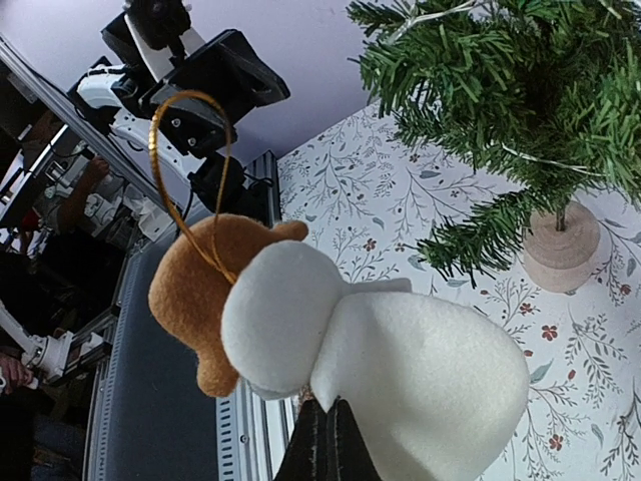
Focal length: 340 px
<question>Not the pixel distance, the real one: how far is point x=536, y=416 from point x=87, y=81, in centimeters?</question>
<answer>72.5 centimeters</answer>
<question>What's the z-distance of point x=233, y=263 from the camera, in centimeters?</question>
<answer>9.8 centimeters</answer>
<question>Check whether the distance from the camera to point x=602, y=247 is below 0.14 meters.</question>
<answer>No</answer>
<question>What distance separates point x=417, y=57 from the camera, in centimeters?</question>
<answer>13.6 centimeters</answer>
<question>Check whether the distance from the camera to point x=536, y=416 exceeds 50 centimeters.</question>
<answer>No</answer>
